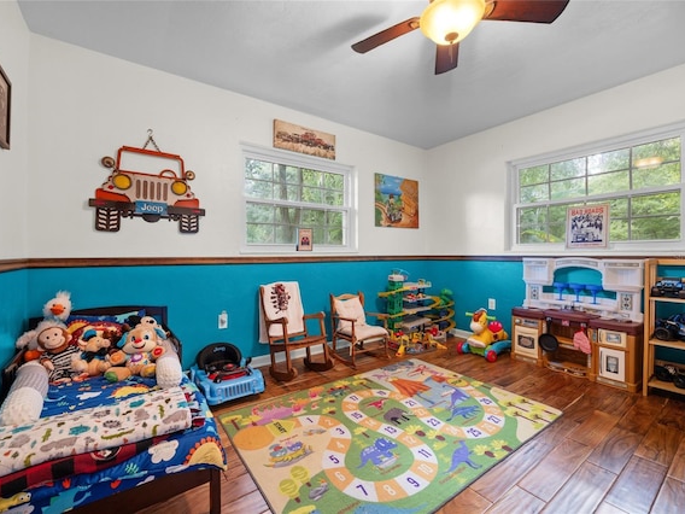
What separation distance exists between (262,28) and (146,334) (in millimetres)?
2239

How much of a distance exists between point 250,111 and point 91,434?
2862 mm

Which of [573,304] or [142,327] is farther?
[573,304]

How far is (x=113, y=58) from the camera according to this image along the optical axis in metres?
2.37

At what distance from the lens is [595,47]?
7.85 feet

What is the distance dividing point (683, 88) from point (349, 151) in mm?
2967

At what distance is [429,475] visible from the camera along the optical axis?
1599 millimetres

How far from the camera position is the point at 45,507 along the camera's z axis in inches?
39.9

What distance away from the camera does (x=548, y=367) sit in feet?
10.3

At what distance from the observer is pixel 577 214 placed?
3297 millimetres

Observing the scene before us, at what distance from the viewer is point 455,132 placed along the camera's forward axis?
4026 millimetres

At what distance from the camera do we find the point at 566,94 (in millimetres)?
3106

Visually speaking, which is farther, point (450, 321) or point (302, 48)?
point (450, 321)

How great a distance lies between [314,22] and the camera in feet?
6.74

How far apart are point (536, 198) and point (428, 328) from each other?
2016mm

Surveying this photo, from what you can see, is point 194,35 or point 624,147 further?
point 624,147

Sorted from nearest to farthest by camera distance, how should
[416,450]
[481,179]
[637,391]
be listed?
[416,450] → [637,391] → [481,179]

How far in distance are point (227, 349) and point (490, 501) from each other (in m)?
2.15

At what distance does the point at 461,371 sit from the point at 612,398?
1101 millimetres

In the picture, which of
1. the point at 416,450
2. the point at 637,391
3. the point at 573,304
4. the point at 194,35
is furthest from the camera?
the point at 573,304

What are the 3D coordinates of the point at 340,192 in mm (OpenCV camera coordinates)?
(-40, -813, 3869)

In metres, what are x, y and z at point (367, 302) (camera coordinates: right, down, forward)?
(0.30, 0.58, 3.97)

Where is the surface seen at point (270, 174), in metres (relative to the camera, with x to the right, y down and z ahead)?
(-0.79, -0.90, 3.30)
